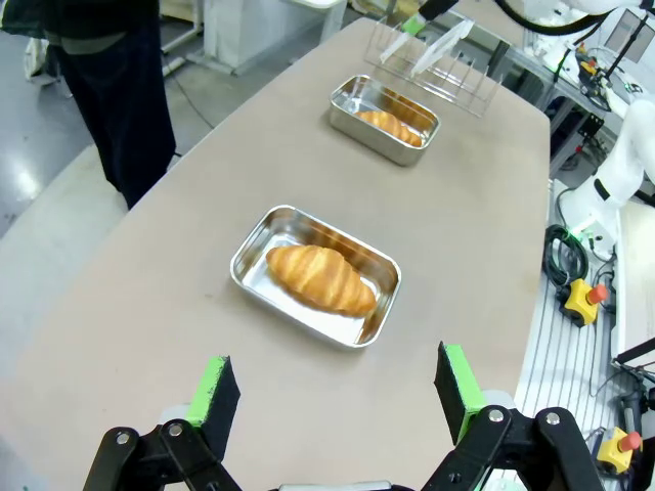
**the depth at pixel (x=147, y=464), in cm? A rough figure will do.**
9 cm

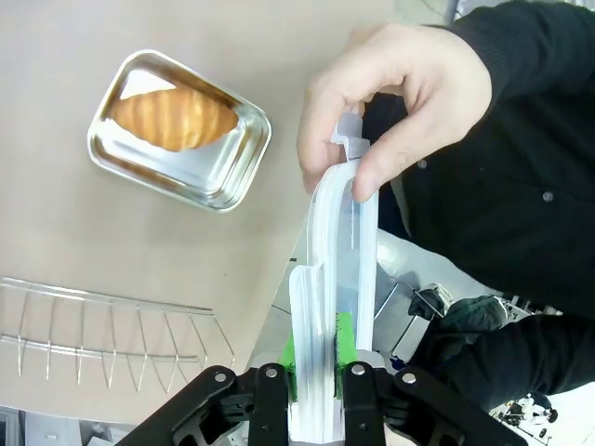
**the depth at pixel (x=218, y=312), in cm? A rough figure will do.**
48 cm

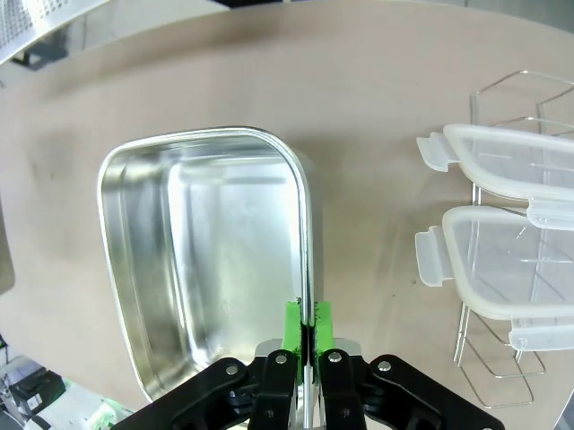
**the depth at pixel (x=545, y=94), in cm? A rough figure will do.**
25 cm

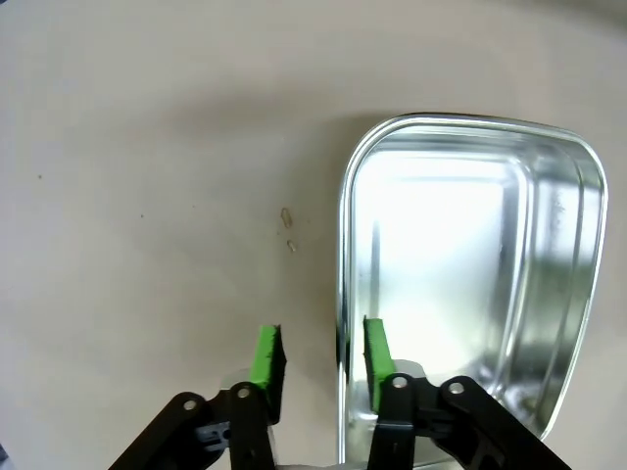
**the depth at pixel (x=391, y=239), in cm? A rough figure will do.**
18 cm

